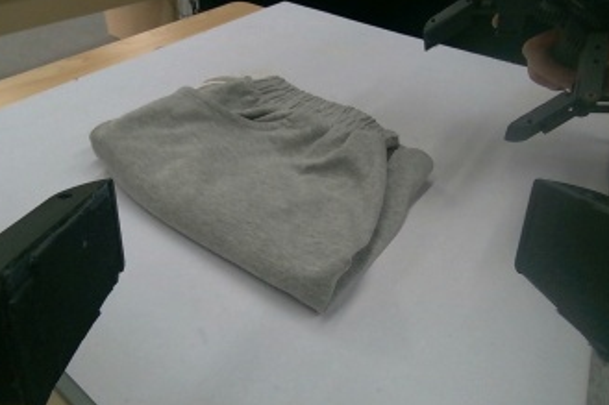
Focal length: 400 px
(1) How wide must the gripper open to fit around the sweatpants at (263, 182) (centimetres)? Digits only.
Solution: 21.3
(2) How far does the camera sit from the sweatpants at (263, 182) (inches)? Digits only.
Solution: 11.4
